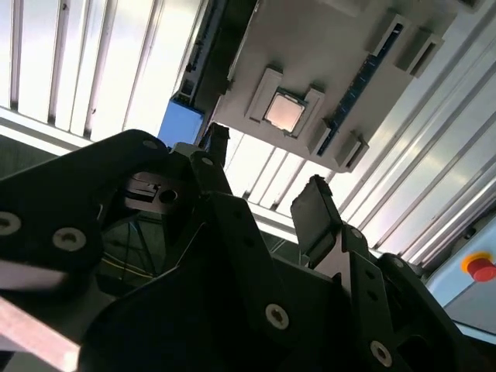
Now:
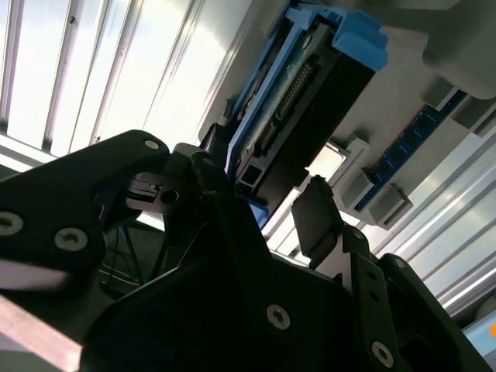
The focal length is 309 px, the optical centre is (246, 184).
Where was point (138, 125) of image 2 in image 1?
[126, 98]
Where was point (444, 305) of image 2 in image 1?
[421, 250]
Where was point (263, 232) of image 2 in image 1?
[245, 188]
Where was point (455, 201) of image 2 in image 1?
[414, 143]
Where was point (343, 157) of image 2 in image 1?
[302, 107]
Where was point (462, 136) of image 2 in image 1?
[408, 81]
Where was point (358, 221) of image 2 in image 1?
[325, 169]
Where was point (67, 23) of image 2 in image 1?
[59, 10]
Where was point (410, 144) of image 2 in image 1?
[357, 89]
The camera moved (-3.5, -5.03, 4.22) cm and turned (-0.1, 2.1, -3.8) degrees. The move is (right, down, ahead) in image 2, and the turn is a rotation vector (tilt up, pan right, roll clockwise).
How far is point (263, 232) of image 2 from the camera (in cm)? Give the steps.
Match in image 1: (245, 188)
Lens distortion: small
Without the rotation = (245, 188) rotated by (0.1, -2.1, 3.8) degrees = (233, 187)
Disparity in y = 187 - 232 = -45 px
Pixels from centre = 187 - 184 = 3 px
Depth = (focal length · move down - pixels from centre · move ahead) / disparity = (309 · (-5.03) - 3 · 4.22) / (-45) = (-1554.27 - 12.66) / (-45) = -1566.93 / (-45) = 34.8 cm
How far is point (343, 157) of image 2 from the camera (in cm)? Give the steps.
Match in image 1: (302, 107)
Lens distortion: small
Without the rotation = (302, 107) rotated by (0.1, -2.1, 3.8) degrees = (295, 110)
Disparity in x = 295 - 343 = -48 px
Pixels from centre = 295 - 246 = 49 px
Depth = (focal length · move right - pixels from centre · move ahead) / disparity = (309 · (-3.5) - 49 · 4.22) / (-48) = (-1081.5 - 206.78) / (-48) = -1288.28 / (-48) = 26.8 cm
